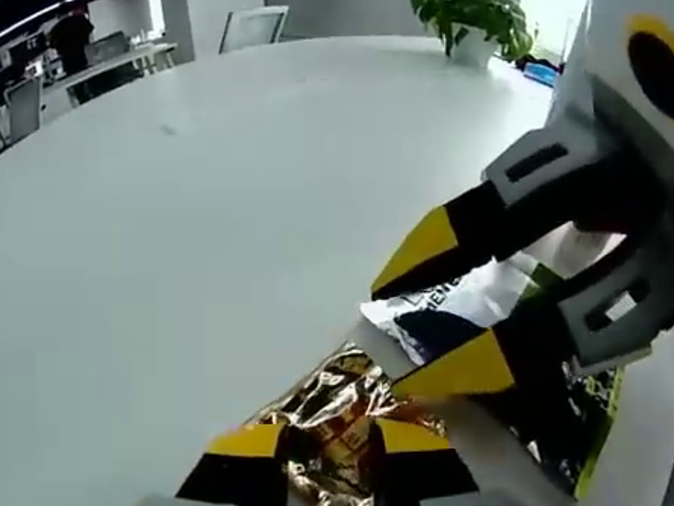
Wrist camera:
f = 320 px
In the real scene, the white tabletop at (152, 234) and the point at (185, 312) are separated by 83 millimeters, point to point.
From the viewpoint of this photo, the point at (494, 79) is 670 millimeters away.
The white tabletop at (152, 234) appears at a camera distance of 204 millimeters.
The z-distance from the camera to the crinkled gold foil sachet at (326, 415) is 123 millimeters.
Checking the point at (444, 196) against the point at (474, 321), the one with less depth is the point at (474, 321).
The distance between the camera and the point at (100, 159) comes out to 307 millimeters.
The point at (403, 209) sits 226 millimeters from the camera.
